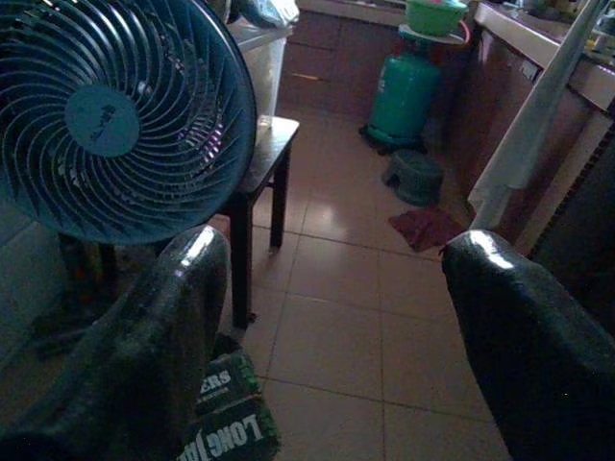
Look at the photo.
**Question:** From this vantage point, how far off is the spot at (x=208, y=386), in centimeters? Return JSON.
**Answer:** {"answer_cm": 68.1}

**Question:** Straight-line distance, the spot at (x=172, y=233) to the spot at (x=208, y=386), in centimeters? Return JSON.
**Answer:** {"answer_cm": 41.4}

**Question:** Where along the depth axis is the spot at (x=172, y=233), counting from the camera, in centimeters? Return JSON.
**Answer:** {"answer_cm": 37.4}

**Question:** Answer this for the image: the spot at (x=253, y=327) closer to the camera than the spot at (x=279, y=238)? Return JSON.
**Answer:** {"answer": true}

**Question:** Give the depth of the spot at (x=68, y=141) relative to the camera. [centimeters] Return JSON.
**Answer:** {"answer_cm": 32.9}

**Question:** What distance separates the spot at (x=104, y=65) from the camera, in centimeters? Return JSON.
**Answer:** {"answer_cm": 31.0}

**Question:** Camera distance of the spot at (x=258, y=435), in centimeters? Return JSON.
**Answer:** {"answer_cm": 64.7}

